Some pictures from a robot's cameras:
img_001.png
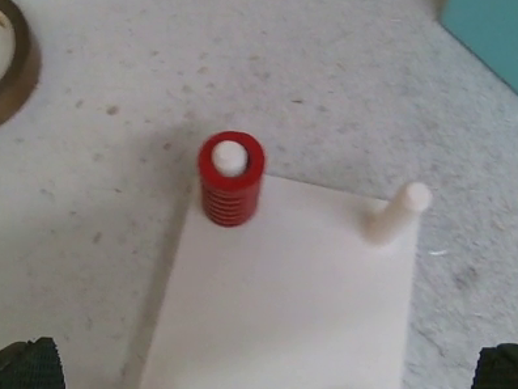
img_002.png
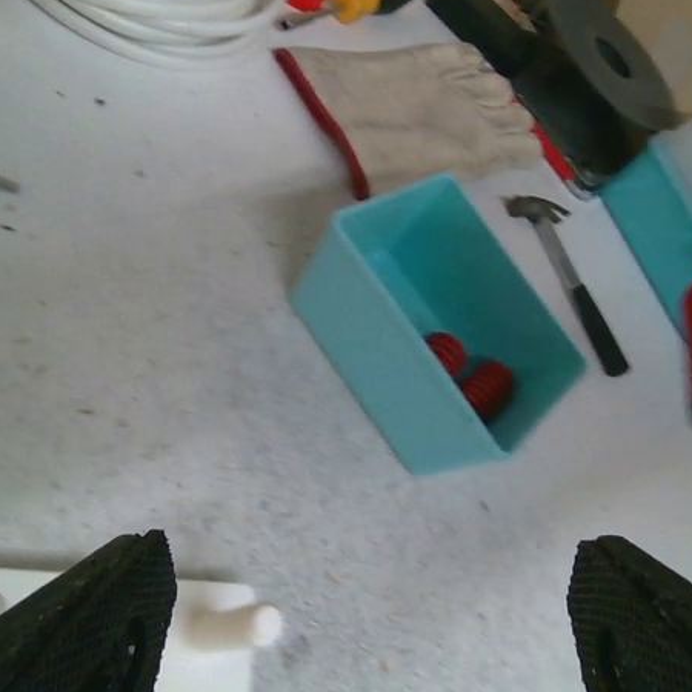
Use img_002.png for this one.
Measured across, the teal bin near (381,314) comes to 14.6 cm.
